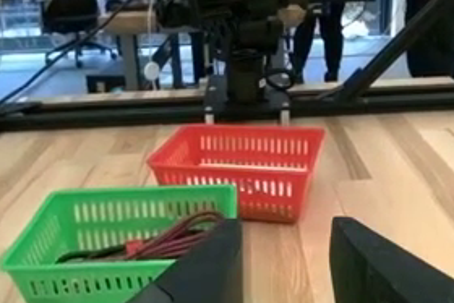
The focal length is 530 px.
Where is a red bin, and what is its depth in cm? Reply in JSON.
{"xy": [256, 145], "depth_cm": 58.0}
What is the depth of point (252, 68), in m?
0.729
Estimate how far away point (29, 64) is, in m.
4.125
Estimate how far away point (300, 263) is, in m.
0.418
